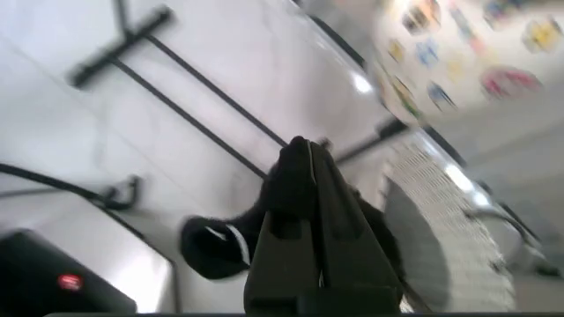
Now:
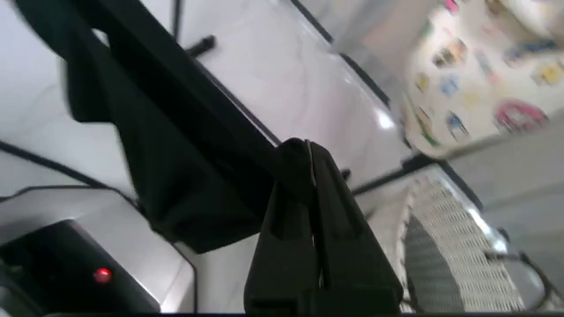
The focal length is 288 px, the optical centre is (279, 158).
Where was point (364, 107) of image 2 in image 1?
[339, 72]
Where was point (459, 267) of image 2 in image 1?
[441, 227]
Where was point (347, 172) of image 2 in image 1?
[327, 142]
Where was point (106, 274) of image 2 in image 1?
[74, 280]
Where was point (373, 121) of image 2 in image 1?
[349, 85]
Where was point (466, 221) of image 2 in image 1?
[446, 184]
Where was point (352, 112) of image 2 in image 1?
[327, 78]
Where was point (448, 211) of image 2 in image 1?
[427, 175]
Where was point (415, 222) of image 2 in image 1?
[395, 187]
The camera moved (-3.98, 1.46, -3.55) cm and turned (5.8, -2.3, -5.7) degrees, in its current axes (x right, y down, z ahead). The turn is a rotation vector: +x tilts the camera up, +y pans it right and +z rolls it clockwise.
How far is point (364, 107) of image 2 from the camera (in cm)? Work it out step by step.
Match in image 1: (339, 72)
Lens distortion: small
Corrected for the turn = (339, 72) rotated by (-5.8, 2.3, 5.7) degrees = (356, 109)
Shift in x = 356 - 364 = -8 px, too small to triangulate
Depth by eye ~ 129.4 cm
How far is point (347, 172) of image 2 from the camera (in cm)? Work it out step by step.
Match in image 1: (327, 142)
Lens distortion: small
Corrected for the turn = (327, 142) rotated by (-5.8, 2.3, 5.7) degrees = (339, 177)
Shift in x = 339 - 347 = -8 px, too small to triangulate
Depth by eye ~ 110.2 cm
